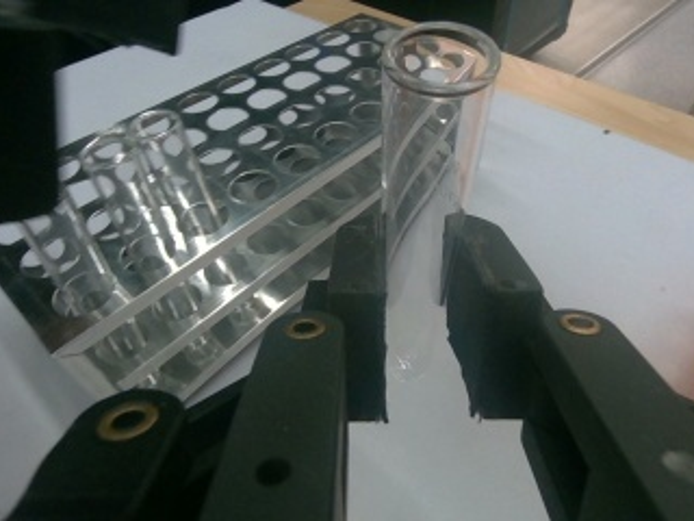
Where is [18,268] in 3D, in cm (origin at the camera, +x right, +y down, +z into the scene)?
(-11.2, 0.3, 16.9)

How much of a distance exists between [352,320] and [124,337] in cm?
13.4

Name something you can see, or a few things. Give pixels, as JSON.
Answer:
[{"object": "clear glass test tube", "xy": [432, 140]}]

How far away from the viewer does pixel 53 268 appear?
15.7 cm

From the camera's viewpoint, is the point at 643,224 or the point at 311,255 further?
the point at 643,224

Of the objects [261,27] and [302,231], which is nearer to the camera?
[302,231]

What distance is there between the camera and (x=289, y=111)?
0.23m

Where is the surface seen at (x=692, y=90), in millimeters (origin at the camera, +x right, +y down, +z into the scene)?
(1279, -631, 1641)

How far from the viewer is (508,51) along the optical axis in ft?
4.92

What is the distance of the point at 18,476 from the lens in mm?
195

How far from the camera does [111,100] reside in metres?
0.39

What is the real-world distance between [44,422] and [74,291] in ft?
0.29

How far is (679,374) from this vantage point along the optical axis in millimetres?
201

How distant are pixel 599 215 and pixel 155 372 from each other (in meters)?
0.25

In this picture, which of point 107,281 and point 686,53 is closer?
point 107,281

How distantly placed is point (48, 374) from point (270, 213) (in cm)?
13.4

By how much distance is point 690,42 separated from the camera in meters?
1.89

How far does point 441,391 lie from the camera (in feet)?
0.67
